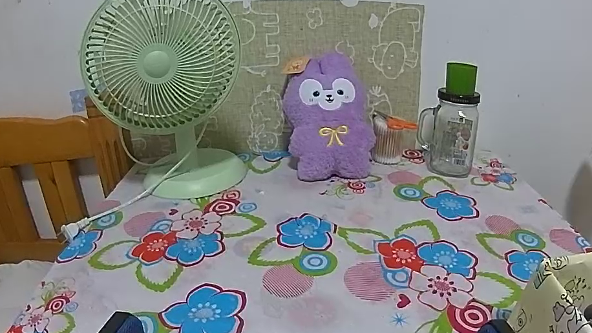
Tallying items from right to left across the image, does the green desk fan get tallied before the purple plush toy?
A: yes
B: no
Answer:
B
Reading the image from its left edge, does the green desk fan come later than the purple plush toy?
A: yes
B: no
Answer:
B
